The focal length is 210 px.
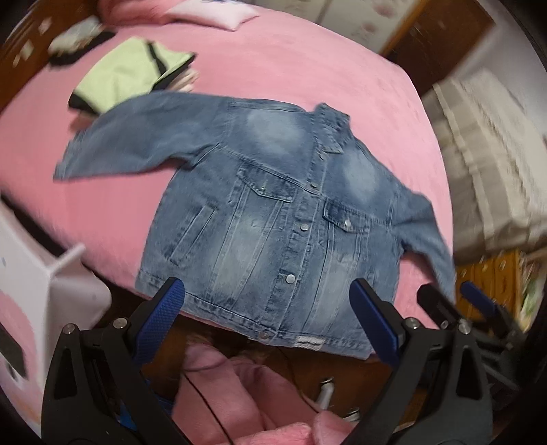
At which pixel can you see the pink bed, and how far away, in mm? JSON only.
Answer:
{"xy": [308, 68], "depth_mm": 759}

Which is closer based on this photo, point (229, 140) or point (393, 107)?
point (229, 140)

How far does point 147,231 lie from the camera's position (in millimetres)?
395

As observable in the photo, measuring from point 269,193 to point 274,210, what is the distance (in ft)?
0.134

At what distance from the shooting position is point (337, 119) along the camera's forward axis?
2.052 ft

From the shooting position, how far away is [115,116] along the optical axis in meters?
0.385

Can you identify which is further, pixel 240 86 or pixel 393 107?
pixel 393 107

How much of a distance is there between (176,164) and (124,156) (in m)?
0.147

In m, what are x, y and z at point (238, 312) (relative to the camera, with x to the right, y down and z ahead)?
(-0.062, 0.184, 0.389)

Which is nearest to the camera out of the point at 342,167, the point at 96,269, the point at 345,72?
the point at 96,269

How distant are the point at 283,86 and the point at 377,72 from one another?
921 millimetres

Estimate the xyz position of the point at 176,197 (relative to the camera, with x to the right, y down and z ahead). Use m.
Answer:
(-0.203, -0.050, 0.428)

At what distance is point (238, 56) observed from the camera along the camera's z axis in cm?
68.0

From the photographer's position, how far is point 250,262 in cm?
41.9

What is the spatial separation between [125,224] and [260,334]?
38.0cm

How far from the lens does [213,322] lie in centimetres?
39.5

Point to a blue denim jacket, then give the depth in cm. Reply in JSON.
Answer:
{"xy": [274, 212], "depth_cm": 47.3}

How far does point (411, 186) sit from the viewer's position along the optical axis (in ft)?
2.163

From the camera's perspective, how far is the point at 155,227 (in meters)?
0.396
